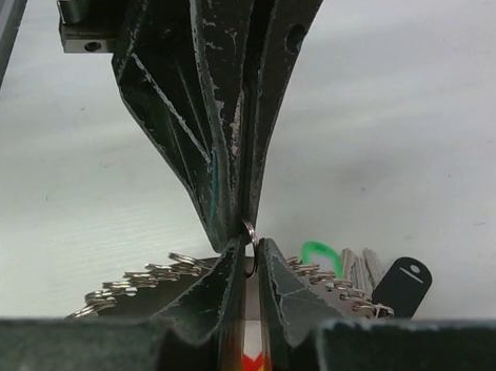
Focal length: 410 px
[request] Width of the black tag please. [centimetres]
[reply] roughly 2 centimeters
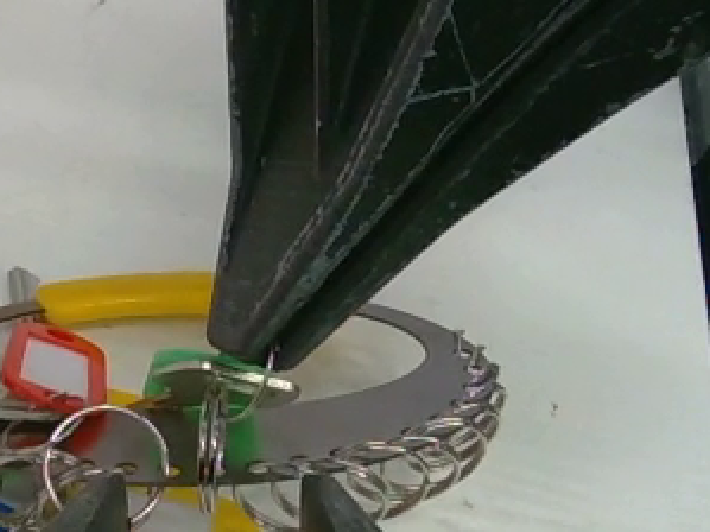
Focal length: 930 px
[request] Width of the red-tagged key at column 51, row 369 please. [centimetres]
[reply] roughly 2 centimeters
